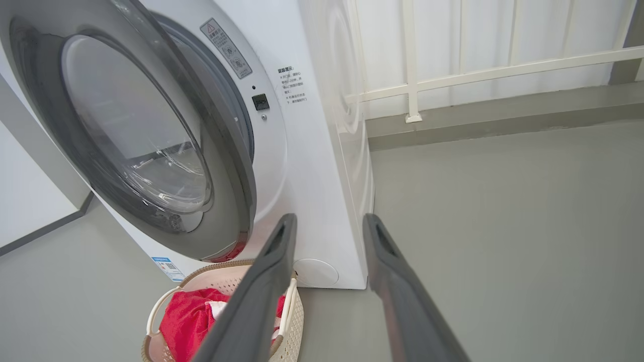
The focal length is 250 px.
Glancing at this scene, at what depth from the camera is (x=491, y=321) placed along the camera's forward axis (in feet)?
1.479

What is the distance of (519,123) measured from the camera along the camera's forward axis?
3.121 feet

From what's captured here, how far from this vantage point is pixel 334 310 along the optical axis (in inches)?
21.88

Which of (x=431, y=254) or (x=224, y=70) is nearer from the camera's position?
(x=224, y=70)

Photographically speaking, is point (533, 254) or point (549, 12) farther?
point (549, 12)

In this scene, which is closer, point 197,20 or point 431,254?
point 197,20

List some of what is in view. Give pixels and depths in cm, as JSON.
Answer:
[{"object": "white railing", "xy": [478, 75], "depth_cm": 102.9}]

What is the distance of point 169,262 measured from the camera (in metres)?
0.662

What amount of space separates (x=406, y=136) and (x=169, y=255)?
0.985 metres

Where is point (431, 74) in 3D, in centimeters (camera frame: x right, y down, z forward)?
(48.4, -56.5, 107.4)

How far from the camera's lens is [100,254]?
1.048 meters

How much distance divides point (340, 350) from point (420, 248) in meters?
0.318

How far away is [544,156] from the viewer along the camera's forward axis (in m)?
0.811

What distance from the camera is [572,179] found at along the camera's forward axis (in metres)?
0.689

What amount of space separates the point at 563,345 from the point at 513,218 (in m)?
0.330

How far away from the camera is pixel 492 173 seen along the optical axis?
2.660 ft

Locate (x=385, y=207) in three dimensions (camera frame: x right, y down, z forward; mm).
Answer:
(209, 17, 805)

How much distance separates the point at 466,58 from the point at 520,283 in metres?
0.952
